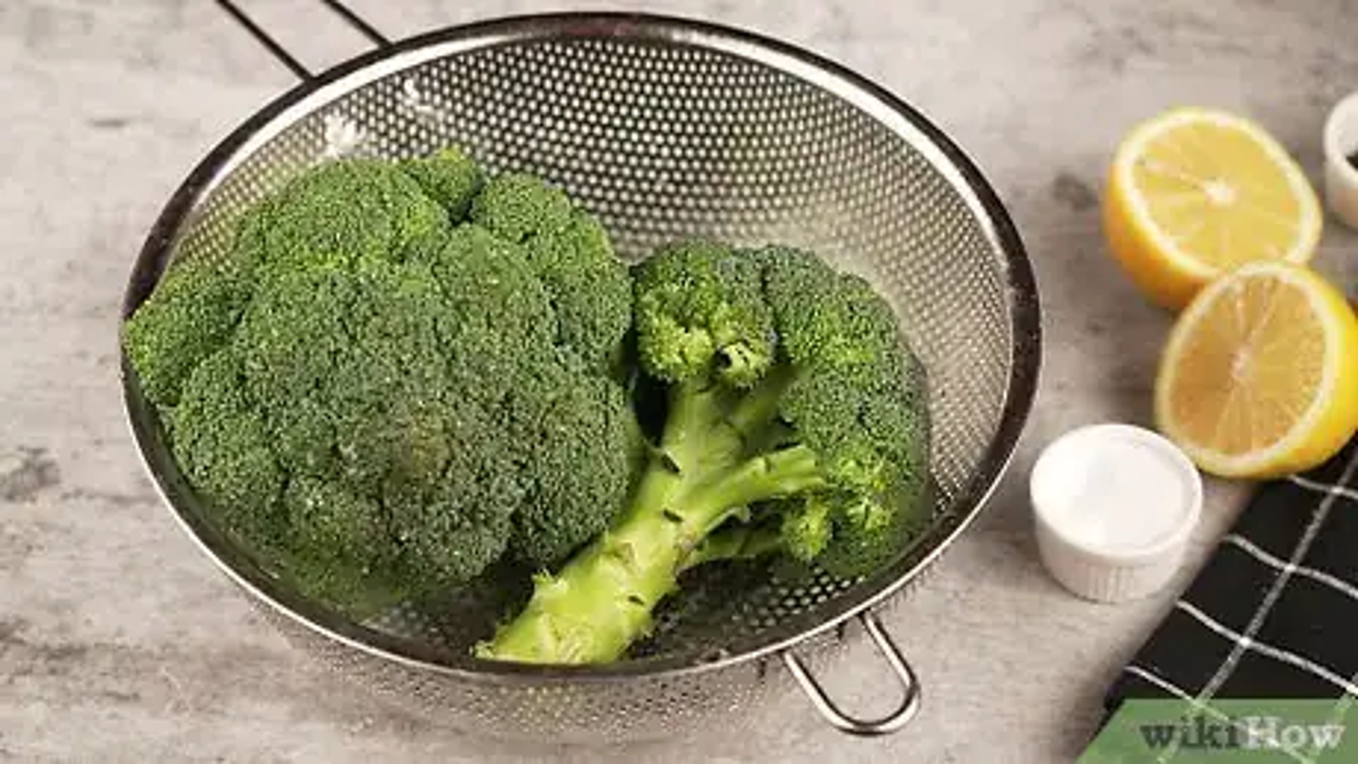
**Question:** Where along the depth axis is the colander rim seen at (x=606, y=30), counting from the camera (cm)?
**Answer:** Maybe 96.3 cm.

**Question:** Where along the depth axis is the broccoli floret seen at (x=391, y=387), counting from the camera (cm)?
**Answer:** Maybe 82.7 cm.

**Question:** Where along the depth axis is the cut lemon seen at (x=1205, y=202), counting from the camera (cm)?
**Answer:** Maybe 98.5 cm.

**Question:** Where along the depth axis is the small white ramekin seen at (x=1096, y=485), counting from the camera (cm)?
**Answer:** Maybe 93.3 cm.

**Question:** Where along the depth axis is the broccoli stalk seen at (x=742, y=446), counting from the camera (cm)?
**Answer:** Maybe 88.8 cm.

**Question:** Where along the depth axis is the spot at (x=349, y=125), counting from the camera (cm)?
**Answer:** Maybe 96.4 cm.

